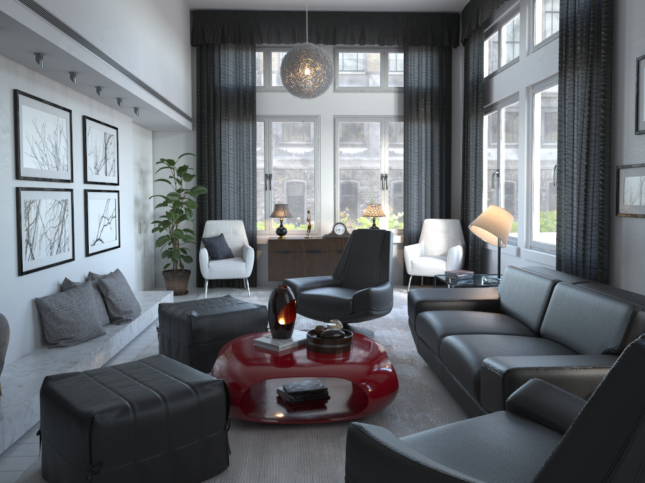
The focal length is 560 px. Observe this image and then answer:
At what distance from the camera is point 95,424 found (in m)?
1.86

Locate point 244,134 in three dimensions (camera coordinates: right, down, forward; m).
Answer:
(-0.94, -1.01, 6.66)

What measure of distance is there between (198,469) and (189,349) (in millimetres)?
1364

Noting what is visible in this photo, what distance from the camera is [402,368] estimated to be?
3.51 metres

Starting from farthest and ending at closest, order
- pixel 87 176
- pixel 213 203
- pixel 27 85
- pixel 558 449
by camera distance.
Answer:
pixel 213 203, pixel 87 176, pixel 27 85, pixel 558 449

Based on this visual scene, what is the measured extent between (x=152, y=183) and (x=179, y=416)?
5.03 meters

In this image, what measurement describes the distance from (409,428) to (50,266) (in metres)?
2.52

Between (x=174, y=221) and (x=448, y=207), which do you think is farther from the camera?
(x=448, y=207)

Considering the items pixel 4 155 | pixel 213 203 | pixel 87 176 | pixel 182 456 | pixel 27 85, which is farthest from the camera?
pixel 213 203

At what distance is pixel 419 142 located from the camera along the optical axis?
264 inches

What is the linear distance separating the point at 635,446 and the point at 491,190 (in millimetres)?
5288

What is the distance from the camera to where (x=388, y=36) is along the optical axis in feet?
21.8

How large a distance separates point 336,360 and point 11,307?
1914mm

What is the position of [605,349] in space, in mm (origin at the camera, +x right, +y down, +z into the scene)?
(1242, 576, 2455)

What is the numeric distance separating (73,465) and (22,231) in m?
1.84

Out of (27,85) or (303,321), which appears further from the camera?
(303,321)

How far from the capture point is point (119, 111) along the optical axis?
203 inches

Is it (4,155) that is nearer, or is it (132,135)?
(4,155)

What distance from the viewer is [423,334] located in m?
3.44

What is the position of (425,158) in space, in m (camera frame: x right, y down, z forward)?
(1.25, -0.73, 6.78)

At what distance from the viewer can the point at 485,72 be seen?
6.35 meters

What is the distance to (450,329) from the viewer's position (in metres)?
3.13

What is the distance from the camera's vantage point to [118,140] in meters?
5.13
